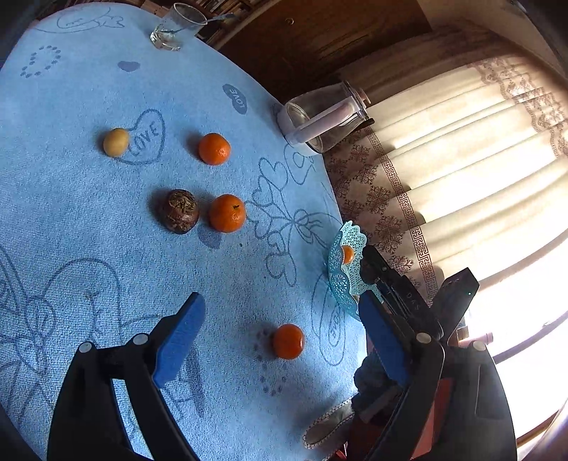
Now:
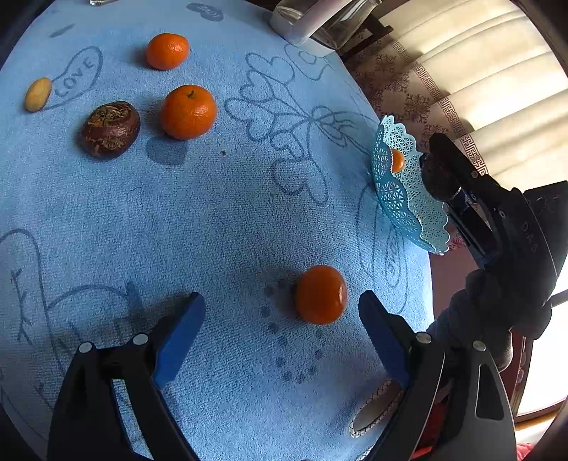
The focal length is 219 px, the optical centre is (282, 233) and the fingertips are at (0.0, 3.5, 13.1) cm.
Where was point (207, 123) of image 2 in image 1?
[238, 226]
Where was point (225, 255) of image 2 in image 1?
[238, 310]
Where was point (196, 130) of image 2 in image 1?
[230, 229]
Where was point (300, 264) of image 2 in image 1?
[276, 322]
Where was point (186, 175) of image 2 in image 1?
[220, 257]
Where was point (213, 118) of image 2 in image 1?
[242, 223]
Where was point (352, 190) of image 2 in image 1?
[312, 277]
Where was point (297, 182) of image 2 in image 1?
[279, 269]
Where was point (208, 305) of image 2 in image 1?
[227, 338]
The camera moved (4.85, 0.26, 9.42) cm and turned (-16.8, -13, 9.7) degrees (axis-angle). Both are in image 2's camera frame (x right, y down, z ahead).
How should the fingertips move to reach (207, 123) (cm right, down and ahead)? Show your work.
Match in image 1: (238, 226)
Lens distortion: too large to triangulate
Estimated depth ≈ 12.2 cm
Right of the camera ≈ -4.8 cm
Down from the camera ≈ -7.1 cm
From the fingertips = (right, down, depth) - fingertips = (-4.8, -7.1, 12.2) - (0.0, 3.5, 13.1) = (-4.8, -10.6, -0.9) cm
Between the fingers? no
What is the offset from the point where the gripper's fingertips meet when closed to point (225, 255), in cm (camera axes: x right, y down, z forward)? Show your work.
Match in image 1: (238, 310)
Lens distortion: small
Without the rotation = (238, 310) rotated by (16.8, 13, -9.7) degrees = (297, 244)
Shift in x = 297 - 225 = 72 px
Pixels from centre = 297 - 282 = 15 px
Depth = (focal length * move right - pixels from centre * move ahead) / shift = (219 * 4.85 - 15 * 9.42) / 72 = (1062.15 - 141.3) / 72 = 920.85 / 72 = 12.8 cm
Right of the camera = (x - centre x) * depth / focal length = (225 - 282) * 12.8 / 219 = -3.3 cm
Down from the camera = (y - centre y) * depth / focal length = (255 - 233) * 12.8 / 219 = 1.3 cm
From the fingertips = (right, down, depth) - fingertips = (-3.3, 1.3, 12.8) - (0.0, 3.5, 13.1) = (-3.3, -2.2, -0.3) cm
Between the fingers? no
